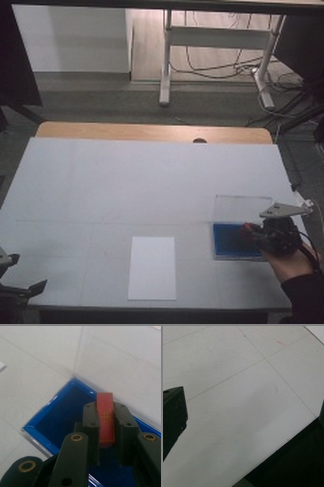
- Which is at a greater distance from the camera, the point at (8, 334) or the small flat red block at (105, 416)?
- the point at (8, 334)
- What's the length of the vector from the point at (50, 349) to the point at (8, 334), in millimetres?
- 78 mm
- Need to know how much deeper the point at (159, 422) is than the point at (67, 453). [millimetres]
- 105 mm
- what is distance of the point at (50, 349) to the camera
[millimetres]
- 225 mm
- Any idea how far the small flat red block at (105, 416) is from the point at (67, 453), in millimetres?
- 41 mm
- From the camera's viewpoint, is the point at (46, 470) closer in than the point at (23, 398)? Answer yes or no.
- yes
